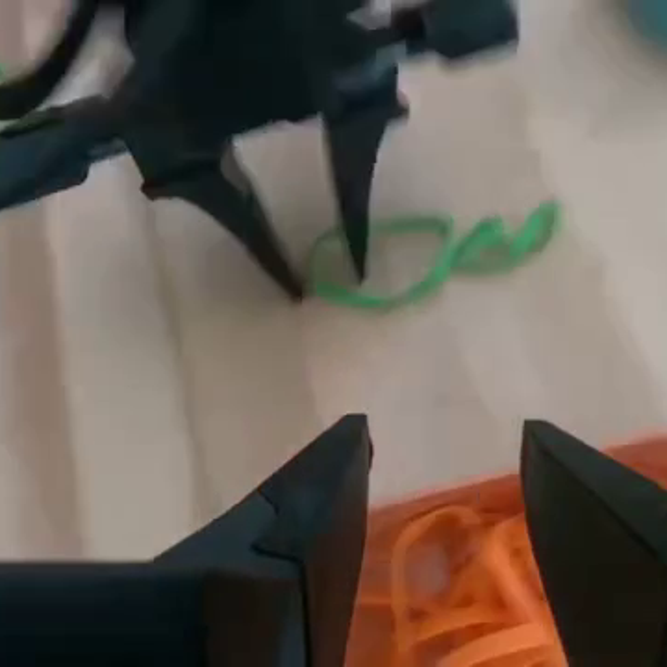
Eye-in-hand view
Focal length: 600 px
1. What is the projected distance from the fingertips to the orange basket at pixel (451, 610) along the approach direction?
5.5 cm along the approach axis.
2. how much left or right till im lined up with the orange basket at pixel (451, 610)
That's 0.8 cm to the right.
